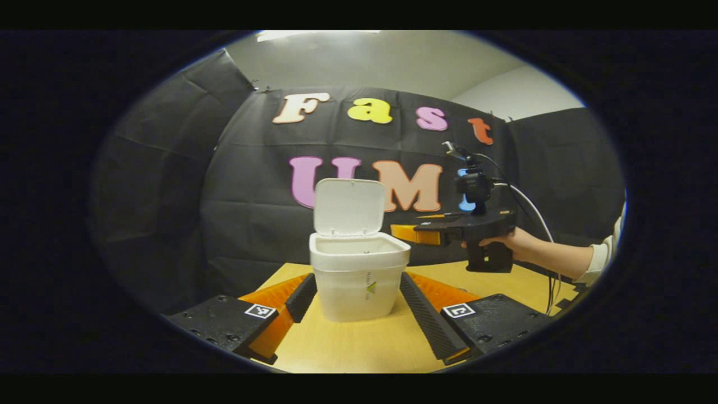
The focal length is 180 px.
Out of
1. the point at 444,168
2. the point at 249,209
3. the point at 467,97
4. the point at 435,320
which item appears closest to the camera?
the point at 435,320

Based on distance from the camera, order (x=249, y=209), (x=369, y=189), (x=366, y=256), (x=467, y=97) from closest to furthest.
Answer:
(x=366, y=256), (x=369, y=189), (x=249, y=209), (x=467, y=97)

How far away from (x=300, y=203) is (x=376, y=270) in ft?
1.79

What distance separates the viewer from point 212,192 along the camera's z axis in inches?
27.04

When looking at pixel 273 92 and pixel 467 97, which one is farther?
pixel 467 97

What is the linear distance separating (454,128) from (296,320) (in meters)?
1.11

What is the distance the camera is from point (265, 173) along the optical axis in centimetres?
73.7

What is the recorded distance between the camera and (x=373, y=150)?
78.8 centimetres

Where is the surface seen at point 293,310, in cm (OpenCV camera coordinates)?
(-4.3, 7.8, 8.9)

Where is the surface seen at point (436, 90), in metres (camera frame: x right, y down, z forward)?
(0.986, -1.634, 1.640)

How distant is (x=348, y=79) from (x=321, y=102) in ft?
3.97

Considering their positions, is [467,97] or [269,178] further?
[467,97]

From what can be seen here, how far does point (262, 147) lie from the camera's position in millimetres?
737

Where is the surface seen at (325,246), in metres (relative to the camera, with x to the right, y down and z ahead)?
(-0.091, 0.129, 0.462)

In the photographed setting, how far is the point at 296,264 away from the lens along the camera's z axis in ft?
2.50

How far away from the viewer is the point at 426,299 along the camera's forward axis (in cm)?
8.9

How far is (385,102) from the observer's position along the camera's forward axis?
0.83 m

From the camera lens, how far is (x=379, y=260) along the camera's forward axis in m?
0.32

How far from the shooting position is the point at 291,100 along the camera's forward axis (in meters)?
0.78

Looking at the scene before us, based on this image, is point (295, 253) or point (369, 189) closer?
point (369, 189)

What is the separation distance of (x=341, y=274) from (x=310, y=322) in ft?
0.75

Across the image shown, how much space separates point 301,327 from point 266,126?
97.2 cm

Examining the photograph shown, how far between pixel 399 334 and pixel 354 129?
36.22 inches
